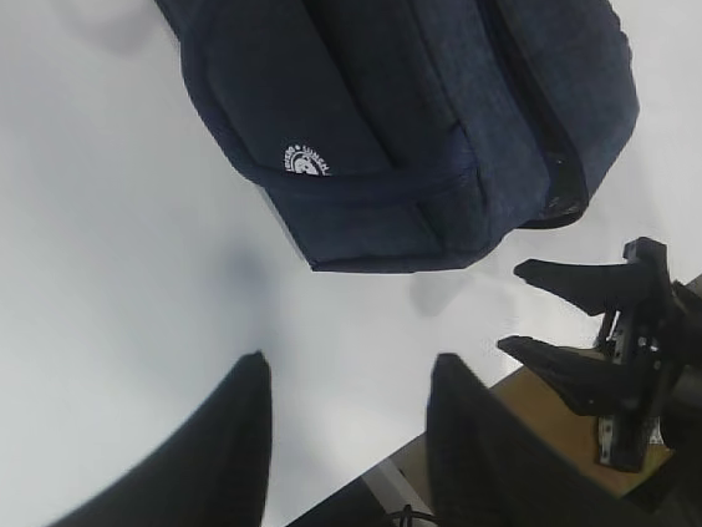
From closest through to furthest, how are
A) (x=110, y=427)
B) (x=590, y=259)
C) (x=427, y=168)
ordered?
(x=427, y=168)
(x=110, y=427)
(x=590, y=259)

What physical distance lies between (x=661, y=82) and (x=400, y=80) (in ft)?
1.490

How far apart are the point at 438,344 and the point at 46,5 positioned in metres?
0.343

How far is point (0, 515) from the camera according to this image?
335 millimetres

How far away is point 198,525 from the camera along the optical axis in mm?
67

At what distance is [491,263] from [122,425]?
29.7cm

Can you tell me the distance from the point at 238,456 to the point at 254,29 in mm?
228

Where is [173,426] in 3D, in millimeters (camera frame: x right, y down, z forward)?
(-108, 99, 379)

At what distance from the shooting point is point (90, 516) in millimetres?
69

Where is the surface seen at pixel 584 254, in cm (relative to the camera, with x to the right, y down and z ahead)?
(20.7, -0.8, 55.0)

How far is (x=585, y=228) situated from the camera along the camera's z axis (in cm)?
55.0

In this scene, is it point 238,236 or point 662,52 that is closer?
point 238,236

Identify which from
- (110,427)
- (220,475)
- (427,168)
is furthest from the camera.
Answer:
(110,427)

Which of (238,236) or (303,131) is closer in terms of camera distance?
(303,131)

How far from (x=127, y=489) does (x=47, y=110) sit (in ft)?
1.039

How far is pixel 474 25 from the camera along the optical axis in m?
0.260

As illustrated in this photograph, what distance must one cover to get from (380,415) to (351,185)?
9.12 inches

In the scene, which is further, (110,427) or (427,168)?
(110,427)

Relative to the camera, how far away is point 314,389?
1.392 feet

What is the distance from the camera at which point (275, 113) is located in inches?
11.34

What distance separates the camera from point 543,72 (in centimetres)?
28.8

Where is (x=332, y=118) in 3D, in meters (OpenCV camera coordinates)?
(-0.008, -0.065, 0.272)

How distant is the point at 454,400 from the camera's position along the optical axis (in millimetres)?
97
